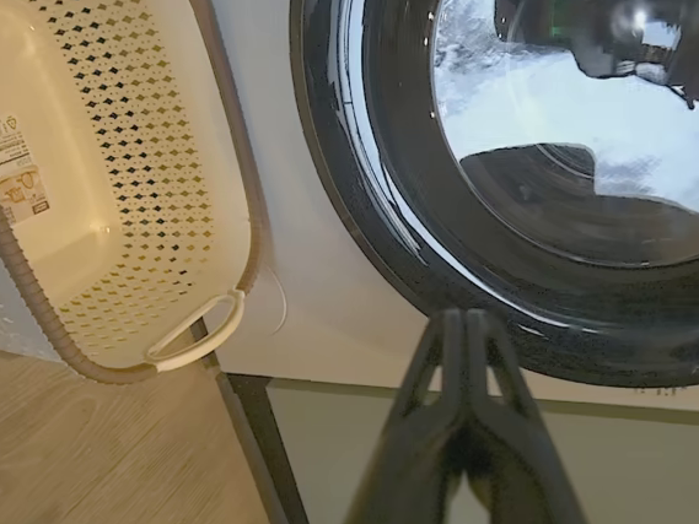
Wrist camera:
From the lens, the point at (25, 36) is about 52.9 cm away.
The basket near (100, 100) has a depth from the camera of 55.9 cm.
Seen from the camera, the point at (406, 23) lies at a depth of 44.5 cm.
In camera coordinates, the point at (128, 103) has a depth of 55.5 cm.
